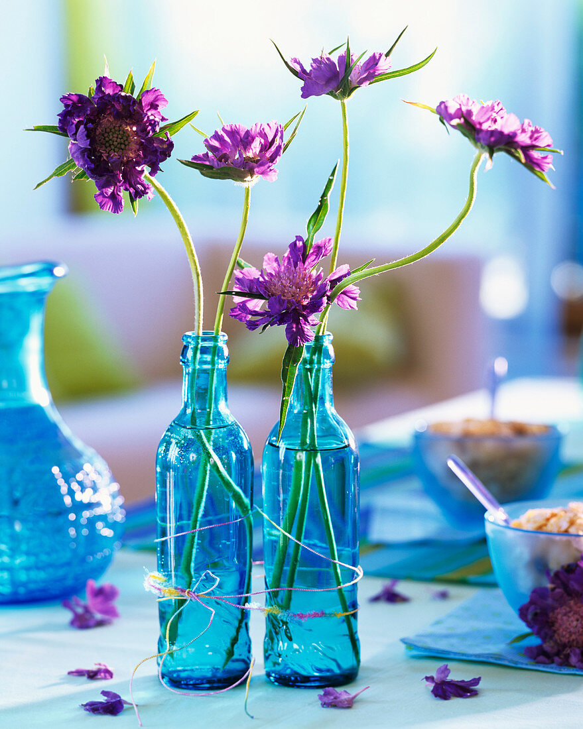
[request] Checking: how far is the green stem at pixel [341, 209] from my camera right now? Use cm.
[reply] 83.8 centimeters
[request] Is the blue glass bottle at pixel [203, 504] or the metal spoon at pixel [477, 488] the nearer one?
[reply] the blue glass bottle
[request] How far does the blue bowl at pixel [489, 466] lie from the point of view of this shot? Use cm.
[reply] 128.6 centimeters
[request] Give the depth of the purple flower bud at pixel [115, 140] relative to the camera. Use cm.
[reply] 79.8 centimeters
[request] Tell me which of the spot at pixel [288, 530] and the spot at pixel [516, 458] sits nearer to the lens.
[reply] the spot at pixel [288, 530]
